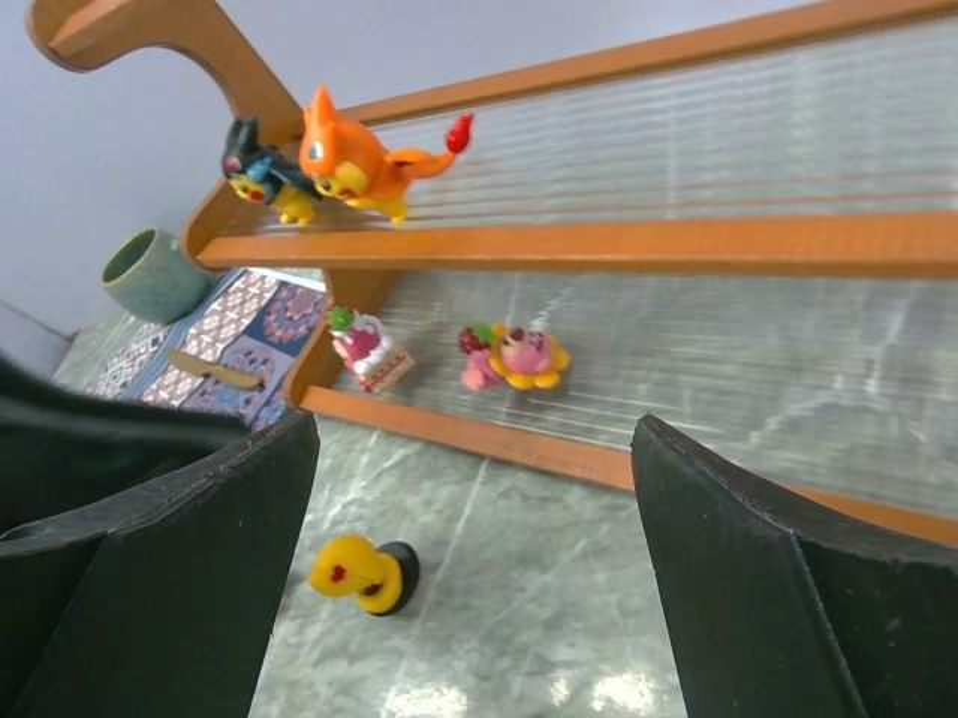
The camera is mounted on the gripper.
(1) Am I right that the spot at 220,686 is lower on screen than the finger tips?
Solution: yes
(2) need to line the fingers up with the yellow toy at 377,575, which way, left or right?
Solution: left
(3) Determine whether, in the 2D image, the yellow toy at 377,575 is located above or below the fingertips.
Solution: below
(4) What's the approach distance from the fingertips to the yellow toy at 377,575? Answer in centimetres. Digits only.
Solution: 4.0
